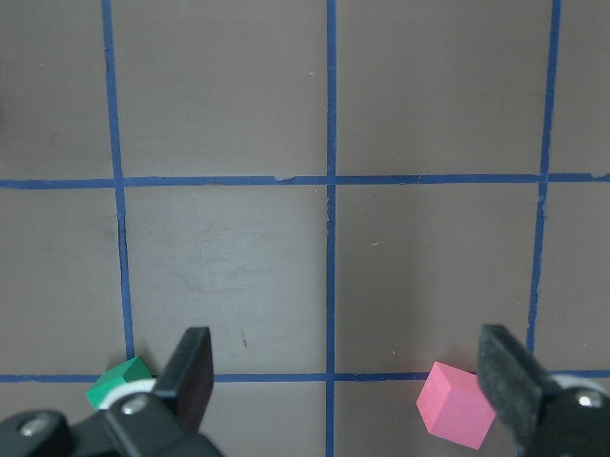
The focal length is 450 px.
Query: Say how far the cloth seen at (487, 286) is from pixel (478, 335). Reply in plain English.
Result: The camera can't see the cloth from here.
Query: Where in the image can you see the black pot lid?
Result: I don't see any black pot lid in this image.
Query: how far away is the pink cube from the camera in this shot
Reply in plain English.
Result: Estimated at 0.47 meters.
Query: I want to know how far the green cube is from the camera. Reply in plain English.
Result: Estimated at 0.48 meters.
